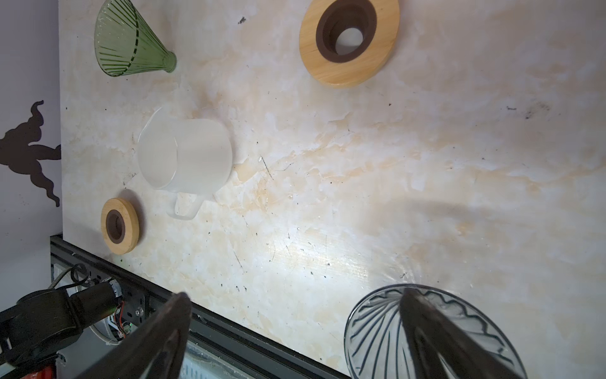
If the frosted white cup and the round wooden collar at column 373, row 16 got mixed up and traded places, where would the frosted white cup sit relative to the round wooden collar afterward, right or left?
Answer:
Right
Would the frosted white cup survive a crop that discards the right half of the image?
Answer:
Yes
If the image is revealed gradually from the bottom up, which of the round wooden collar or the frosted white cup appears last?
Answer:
The round wooden collar
